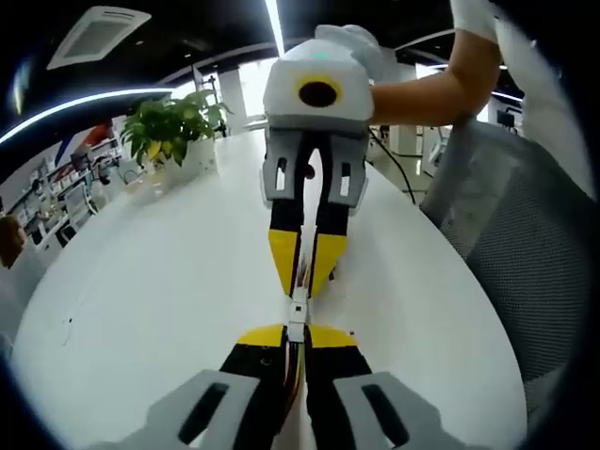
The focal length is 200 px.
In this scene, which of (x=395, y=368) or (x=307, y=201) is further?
(x=307, y=201)

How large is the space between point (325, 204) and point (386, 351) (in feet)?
0.406

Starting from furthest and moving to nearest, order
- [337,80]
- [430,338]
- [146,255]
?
1. [146,255]
2. [430,338]
3. [337,80]

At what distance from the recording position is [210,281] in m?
0.204

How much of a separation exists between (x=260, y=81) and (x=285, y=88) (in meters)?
5.735

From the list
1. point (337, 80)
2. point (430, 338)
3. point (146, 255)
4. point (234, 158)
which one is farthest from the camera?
point (234, 158)

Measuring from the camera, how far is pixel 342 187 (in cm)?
14.6

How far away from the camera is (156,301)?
0.586 feet

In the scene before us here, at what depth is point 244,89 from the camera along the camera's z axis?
14.239 feet

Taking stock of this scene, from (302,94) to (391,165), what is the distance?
3.188m

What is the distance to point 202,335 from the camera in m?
0.146

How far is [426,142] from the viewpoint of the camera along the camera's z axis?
2.313 metres

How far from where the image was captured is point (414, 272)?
180mm

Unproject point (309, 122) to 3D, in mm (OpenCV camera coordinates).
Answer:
(7, -76, 134)

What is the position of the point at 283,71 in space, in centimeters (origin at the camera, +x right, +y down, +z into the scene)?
(-1.0, -9.3, 9.3)

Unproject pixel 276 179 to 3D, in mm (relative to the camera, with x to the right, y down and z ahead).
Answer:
(-18, -34, 145)

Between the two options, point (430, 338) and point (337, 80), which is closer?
point (337, 80)

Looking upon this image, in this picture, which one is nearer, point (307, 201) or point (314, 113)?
point (314, 113)

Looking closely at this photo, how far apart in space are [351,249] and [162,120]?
614mm

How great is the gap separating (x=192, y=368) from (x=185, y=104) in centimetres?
64.7

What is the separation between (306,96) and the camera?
4.21 inches

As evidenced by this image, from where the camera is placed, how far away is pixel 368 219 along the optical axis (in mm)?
269

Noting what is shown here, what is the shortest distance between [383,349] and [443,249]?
0.153 m
